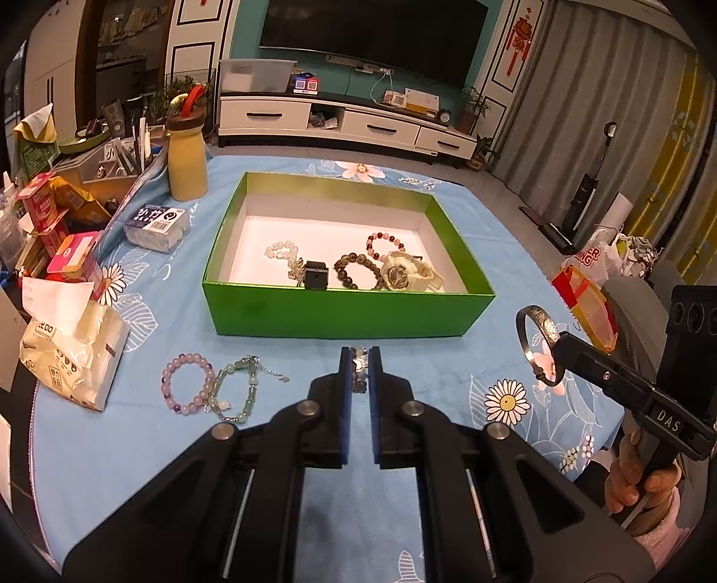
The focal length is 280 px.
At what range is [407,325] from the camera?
0.269 metres

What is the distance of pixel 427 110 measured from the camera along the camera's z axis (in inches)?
76.59

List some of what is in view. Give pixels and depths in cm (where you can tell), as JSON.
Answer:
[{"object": "green jade chain bracelet", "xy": [242, 390]}, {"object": "tissue pack", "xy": [72, 358]}, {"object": "black watch", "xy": [316, 275], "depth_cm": 22.3}, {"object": "yellow bottle", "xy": [187, 165], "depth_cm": 33.7}, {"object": "pale bead bracelet", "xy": [282, 250]}, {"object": "box", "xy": [350, 314], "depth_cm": 24.1}]

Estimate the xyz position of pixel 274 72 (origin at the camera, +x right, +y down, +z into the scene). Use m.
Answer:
(-0.525, -1.327, 1.292)

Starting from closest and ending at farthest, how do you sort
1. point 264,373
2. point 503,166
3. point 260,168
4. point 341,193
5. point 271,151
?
point 264,373 → point 341,193 → point 260,168 → point 271,151 → point 503,166

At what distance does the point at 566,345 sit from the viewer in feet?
0.412

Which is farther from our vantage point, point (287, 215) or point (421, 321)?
point (287, 215)

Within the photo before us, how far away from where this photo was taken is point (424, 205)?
0.404 metres

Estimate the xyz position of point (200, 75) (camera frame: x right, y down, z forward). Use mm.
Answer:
(-1095, -1452, 1256)

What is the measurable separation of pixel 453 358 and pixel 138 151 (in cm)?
55.0

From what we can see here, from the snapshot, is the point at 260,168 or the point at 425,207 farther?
the point at 260,168

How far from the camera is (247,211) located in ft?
1.203

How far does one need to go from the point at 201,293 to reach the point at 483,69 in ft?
9.003

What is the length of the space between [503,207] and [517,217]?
0.140m

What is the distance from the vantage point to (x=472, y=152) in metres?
2.097

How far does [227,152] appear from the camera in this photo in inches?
59.76

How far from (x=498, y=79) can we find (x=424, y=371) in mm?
2814

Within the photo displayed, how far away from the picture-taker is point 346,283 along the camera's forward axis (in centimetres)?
31.8
